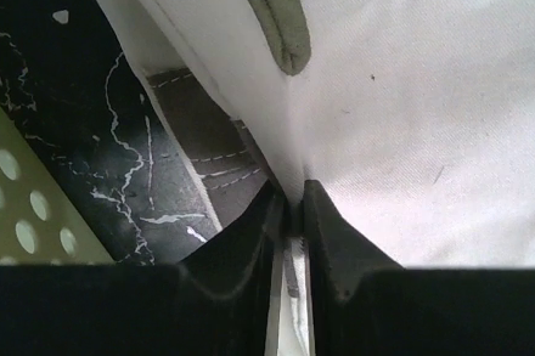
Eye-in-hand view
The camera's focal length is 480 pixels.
For someone standing behind the camera and looking the same way, is the glove to their right or left?
=> Right.
If this photo were printed as a transparency, would the glove appear on the right or left when viewed face-up?
=> Right.
